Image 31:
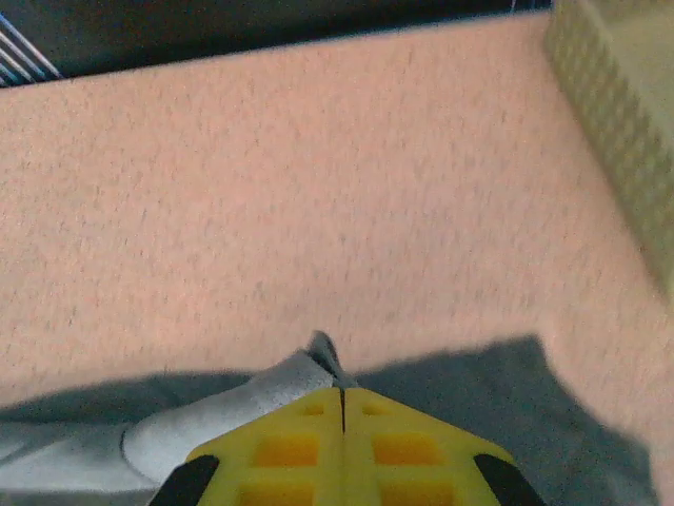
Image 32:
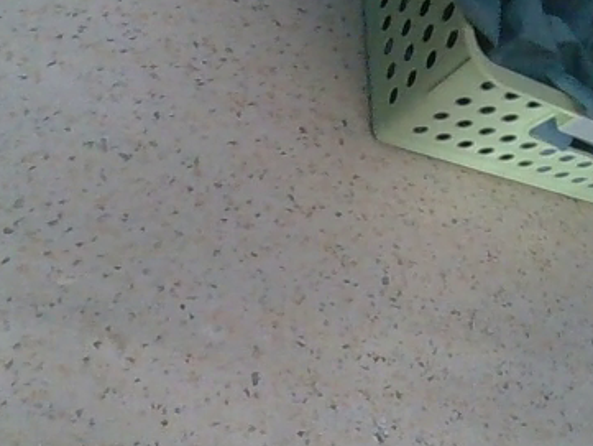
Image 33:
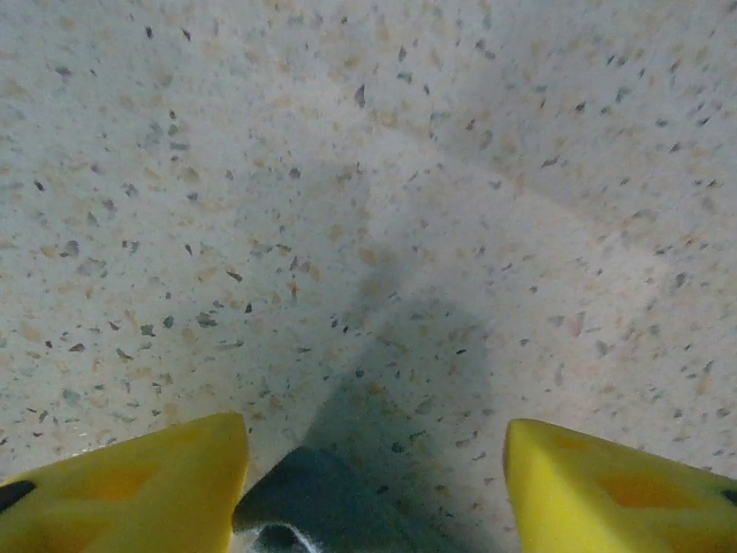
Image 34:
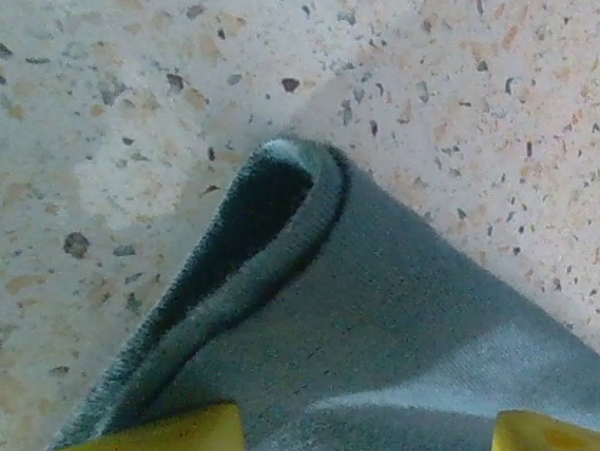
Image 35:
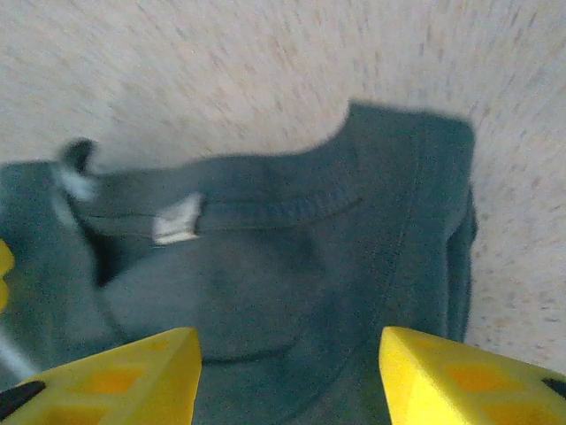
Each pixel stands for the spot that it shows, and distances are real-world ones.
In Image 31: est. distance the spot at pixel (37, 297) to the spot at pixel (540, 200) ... 439 millimetres
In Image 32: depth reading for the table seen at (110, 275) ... 246 millimetres
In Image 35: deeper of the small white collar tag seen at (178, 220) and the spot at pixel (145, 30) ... the spot at pixel (145, 30)
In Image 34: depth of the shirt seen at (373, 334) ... 103 millimetres
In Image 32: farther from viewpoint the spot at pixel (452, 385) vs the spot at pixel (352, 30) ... the spot at pixel (352, 30)
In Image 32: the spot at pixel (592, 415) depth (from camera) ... 343 millimetres
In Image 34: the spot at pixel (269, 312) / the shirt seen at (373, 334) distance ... 22 millimetres
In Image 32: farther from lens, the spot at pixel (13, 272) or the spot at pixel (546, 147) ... the spot at pixel (546, 147)
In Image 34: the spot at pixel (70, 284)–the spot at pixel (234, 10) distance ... 46 millimetres
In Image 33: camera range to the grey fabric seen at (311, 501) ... 81 millimetres
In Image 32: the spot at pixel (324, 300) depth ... 287 millimetres
